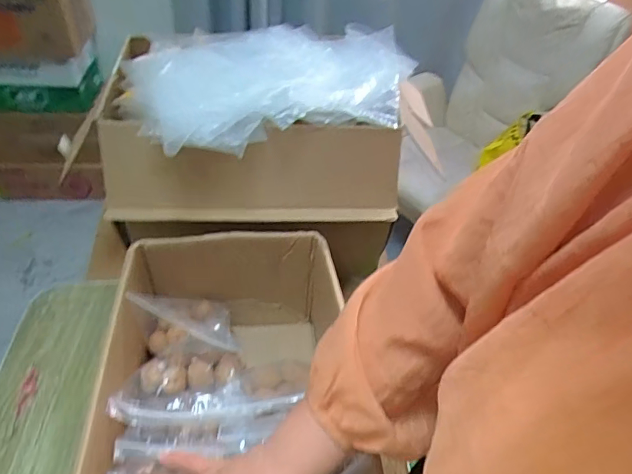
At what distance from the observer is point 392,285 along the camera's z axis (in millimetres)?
373

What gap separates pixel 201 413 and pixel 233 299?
0.215 meters

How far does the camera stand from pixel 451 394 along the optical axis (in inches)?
10.30

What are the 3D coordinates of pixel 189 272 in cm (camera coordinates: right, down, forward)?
(-17.0, 4.7, 63.2)

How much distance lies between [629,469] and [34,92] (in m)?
1.700

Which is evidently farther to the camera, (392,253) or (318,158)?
(392,253)

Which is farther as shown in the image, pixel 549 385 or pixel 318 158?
pixel 318 158

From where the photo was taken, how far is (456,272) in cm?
34.1

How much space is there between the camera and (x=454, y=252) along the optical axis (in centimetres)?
33.9

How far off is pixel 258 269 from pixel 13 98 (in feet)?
4.259

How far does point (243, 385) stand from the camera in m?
0.516

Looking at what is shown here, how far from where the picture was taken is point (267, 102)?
1.918 ft

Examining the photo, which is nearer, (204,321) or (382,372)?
(382,372)

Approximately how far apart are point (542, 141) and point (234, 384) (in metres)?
0.396

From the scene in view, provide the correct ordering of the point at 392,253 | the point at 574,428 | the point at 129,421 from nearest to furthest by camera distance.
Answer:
the point at 574,428 < the point at 129,421 < the point at 392,253

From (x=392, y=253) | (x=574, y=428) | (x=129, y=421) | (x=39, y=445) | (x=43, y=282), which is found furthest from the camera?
(x=43, y=282)

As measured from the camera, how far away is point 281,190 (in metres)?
0.617

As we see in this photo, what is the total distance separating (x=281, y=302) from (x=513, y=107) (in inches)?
51.26

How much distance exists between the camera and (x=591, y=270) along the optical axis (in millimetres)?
196

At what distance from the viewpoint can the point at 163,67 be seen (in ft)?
1.930

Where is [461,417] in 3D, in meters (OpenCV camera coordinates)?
(0.077, 0.095, 0.248)

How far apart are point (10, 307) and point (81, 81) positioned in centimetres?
76.6

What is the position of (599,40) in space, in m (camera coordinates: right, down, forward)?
(0.816, -0.566, 1.350)
